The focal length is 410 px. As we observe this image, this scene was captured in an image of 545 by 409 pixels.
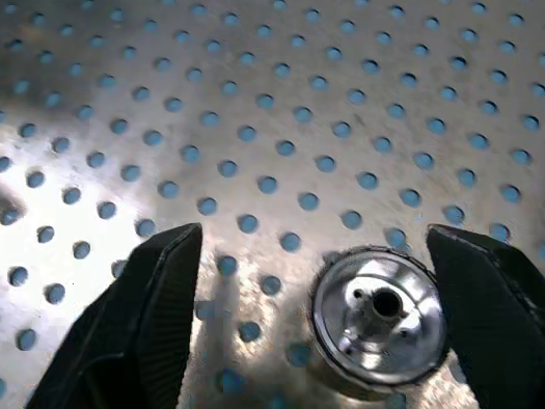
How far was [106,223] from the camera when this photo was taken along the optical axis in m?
0.139

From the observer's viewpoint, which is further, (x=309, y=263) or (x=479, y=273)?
(x=309, y=263)

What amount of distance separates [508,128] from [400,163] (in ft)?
0.142

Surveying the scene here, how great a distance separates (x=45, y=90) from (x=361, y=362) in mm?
151

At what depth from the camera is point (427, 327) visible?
0.111 m

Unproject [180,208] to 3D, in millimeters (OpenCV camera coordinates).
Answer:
(-32, 1, 141)

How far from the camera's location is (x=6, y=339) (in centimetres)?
12.4

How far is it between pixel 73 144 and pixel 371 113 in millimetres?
112

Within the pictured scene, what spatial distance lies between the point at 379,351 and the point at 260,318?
0.037m

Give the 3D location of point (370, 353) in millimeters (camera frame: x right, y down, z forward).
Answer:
(26, 40, 111)

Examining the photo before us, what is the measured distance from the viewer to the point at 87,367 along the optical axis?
0.189 ft

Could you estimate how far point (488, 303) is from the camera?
2.97 inches

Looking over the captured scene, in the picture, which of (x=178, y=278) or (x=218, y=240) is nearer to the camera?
(x=178, y=278)

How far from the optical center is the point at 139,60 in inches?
6.42

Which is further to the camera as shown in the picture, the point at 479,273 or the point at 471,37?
the point at 471,37

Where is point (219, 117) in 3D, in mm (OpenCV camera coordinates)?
(-20, -33, 153)

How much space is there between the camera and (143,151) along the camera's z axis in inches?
5.85

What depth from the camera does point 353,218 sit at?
138mm

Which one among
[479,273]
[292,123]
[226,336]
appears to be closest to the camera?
[479,273]

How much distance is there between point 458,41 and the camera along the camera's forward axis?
0.162 m

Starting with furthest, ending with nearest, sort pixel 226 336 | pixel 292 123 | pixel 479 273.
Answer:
pixel 292 123 > pixel 226 336 > pixel 479 273

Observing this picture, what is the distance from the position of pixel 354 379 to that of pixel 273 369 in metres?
0.024
